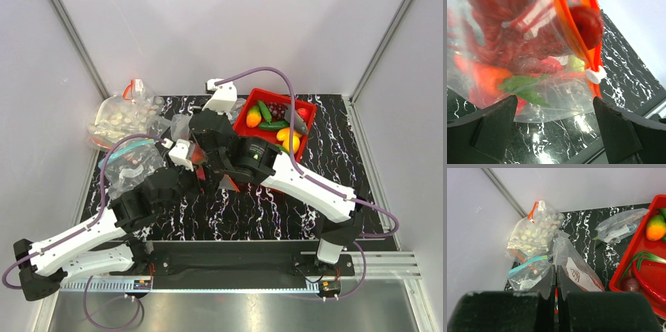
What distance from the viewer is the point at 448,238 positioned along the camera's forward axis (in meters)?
0.500

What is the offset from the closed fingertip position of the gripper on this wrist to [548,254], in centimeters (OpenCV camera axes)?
(-4.4, -0.5, 53.0)

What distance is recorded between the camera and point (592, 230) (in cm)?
65.7

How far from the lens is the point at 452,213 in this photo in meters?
0.508

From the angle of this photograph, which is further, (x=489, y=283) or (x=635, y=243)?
(x=489, y=283)

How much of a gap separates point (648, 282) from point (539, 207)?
56.9 centimetres

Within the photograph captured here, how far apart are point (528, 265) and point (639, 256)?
444 millimetres

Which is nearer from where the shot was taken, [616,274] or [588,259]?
[616,274]

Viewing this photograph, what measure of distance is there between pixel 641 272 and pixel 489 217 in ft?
2.321

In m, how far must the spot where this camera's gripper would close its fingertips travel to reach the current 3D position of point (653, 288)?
0.421

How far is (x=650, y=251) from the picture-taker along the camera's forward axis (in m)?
0.511

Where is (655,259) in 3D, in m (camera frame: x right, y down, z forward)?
(0.346, 0.027, 0.467)

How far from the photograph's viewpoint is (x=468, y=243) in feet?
1.857

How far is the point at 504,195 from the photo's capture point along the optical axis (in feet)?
2.387

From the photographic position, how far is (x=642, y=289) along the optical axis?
1.484 feet

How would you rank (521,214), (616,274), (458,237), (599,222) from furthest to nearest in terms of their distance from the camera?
1. (521,214)
2. (599,222)
3. (458,237)
4. (616,274)

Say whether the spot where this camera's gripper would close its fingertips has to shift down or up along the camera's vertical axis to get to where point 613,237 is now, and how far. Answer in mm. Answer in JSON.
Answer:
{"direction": "up", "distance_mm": 77}

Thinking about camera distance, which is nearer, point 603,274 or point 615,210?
point 603,274

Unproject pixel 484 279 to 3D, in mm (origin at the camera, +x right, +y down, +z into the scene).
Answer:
(-353, 133, 637)

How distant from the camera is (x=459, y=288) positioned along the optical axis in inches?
21.22

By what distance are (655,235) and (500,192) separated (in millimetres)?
743

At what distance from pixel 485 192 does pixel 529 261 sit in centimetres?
39.4

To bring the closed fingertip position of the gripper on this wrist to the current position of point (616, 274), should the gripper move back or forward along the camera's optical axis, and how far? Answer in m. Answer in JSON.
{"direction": "forward", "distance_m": 0.294}

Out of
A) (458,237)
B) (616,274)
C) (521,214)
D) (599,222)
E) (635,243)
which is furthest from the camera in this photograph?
(521,214)

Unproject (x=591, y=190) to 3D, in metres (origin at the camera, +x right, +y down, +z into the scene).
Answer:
(0.156, -0.287, 0.622)

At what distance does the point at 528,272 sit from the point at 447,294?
1.026 ft

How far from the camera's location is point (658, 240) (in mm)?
517
